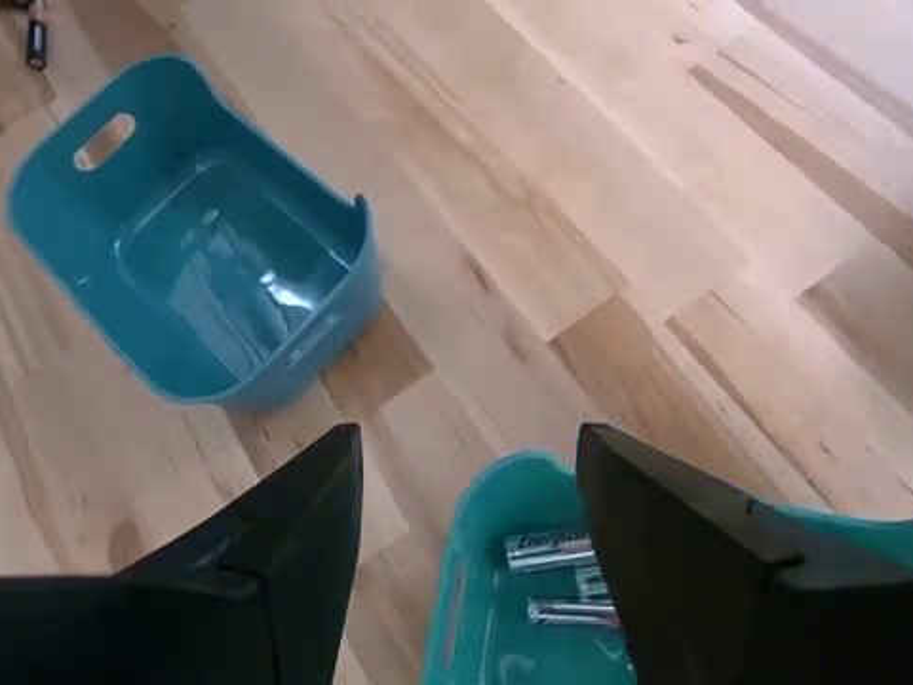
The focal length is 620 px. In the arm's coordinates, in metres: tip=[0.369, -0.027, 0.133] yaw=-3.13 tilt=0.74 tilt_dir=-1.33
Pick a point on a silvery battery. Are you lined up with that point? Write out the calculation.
Silvery battery: at (546, 550)
Spot straight below the gripper: (518, 506)
Gap right in the picture ≈ 0.008 m
Gap up in the picture ≈ -0.013 m
Picture right, in the arm's axes = (cos(yaw), sin(yaw)) = (cos(-3.13), sin(-3.13)) = (-1.000, -0.012)
Picture up, in the arm's axes = (-sin(yaw), cos(yaw)) = (0.012, -1.000)
Move = gap right * picture right + gap up * picture up = 0.008 * (-1.000, -0.012) + (-0.013) * (0.012, -1.000) = (-0.008, 0.013) m
New position = tip + move = (0.369, -0.027) + (-0.008, 0.013) = (0.361, -0.014) m
Distance to move = sqrt((-0.008)^2 + 0.013^2) = 0.015 m
Lined up (within 0.02 m)? 0.015 < 0.02, so yes
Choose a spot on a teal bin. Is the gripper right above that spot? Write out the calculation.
Teal bin: at (204, 248)
Spot straight below the gripper: (518, 506)
Gap right in the picture ≈ -0.148 m
Gap up in the picture ≈ 0.128 m
Picture right, in the arm's axes = (cos(yaw), sin(yaw)) = (cos(-3.13), sin(-3.13)) = (-1.000, -0.012)
Picture up, in the arm's axes = (-sin(yaw), cos(yaw)) = (0.012, -1.000)
Move = gap right * picture right + gap up * picture up = -0.148 * (-1.000, -0.012) + 0.128 * (0.012, -1.000) = (0.150, -0.126) m
New position = tip + move = (0.369, -0.027) + (0.150, -0.126) = (0.519, -0.153) m
Distance to move = sqrt(0.150^2 + (-0.126)^2) = 0.196 m
Lined up (within 0.02 m)? 0.196 >= 0.02, so no
